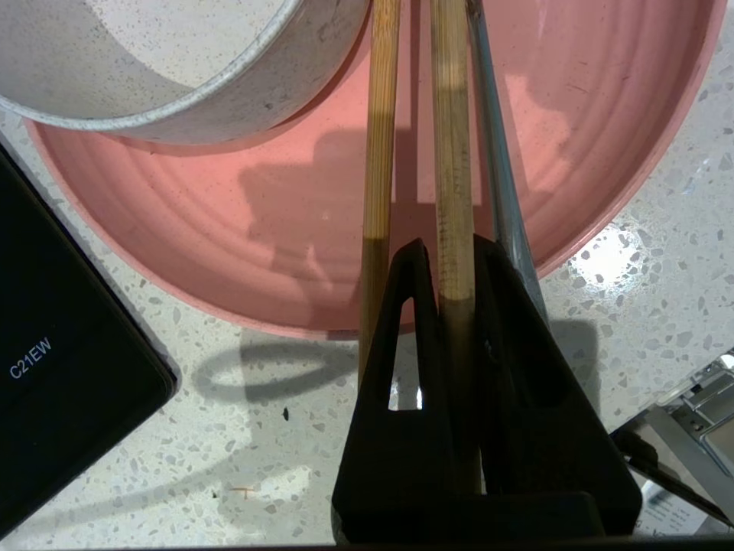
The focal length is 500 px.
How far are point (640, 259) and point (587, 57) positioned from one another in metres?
0.06

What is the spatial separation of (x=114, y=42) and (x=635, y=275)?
179 mm

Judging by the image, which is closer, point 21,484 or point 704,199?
point 704,199

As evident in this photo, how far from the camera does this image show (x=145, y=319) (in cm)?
18.5

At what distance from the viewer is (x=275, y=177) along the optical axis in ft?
0.55

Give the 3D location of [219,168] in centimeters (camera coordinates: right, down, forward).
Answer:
(-4.8, -3.5, 17.0)

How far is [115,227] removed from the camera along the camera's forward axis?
0.508 ft

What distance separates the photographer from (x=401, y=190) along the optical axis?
0.15 metres

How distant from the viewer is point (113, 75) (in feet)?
0.53

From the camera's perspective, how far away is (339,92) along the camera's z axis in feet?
0.52

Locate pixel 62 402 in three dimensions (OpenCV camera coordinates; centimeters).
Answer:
(-10.8, 4.5, 18.5)

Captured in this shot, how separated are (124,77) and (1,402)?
0.12 m

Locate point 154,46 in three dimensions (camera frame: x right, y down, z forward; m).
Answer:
(-0.068, -0.074, 0.167)

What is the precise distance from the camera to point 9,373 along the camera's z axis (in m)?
0.19

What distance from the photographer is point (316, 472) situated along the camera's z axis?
0.569ft

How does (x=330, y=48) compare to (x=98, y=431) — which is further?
(x=98, y=431)

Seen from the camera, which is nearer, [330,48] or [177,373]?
[330,48]

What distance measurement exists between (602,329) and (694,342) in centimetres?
2.7

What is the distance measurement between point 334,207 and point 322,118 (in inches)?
1.13

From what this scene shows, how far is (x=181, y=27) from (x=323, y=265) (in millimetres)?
88

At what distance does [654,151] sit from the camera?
0.12 m
